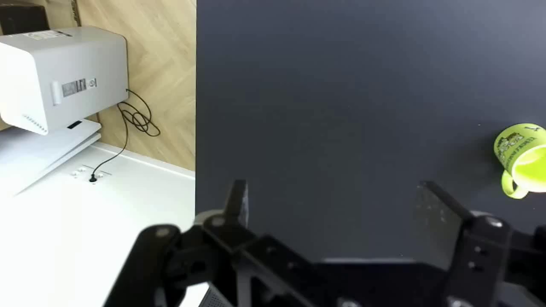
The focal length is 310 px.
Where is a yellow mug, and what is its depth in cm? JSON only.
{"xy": [518, 155], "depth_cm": 51.3}
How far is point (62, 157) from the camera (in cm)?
169.5
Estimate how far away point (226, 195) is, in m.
0.846
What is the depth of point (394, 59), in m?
0.580
